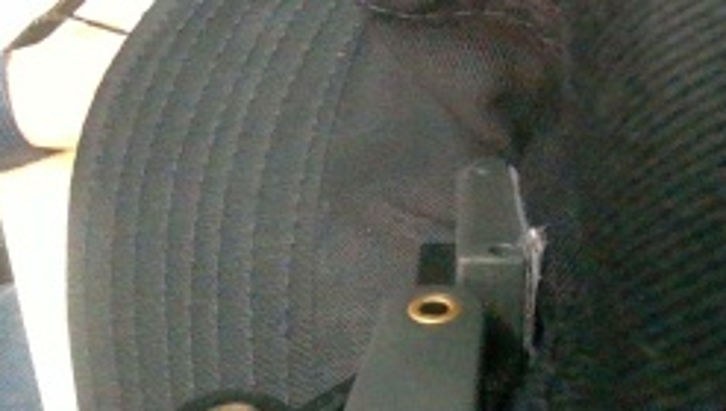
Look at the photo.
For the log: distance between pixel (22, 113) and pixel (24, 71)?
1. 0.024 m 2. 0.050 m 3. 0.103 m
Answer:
1.
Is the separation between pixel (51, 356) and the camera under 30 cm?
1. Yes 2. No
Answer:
2.
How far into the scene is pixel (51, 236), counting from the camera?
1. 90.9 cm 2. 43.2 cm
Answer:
2.
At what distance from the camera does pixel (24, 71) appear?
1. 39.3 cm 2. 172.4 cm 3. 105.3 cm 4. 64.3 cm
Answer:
1.
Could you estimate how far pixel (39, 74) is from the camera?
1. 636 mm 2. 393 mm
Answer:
2.
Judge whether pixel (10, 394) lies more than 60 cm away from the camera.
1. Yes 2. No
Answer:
2.
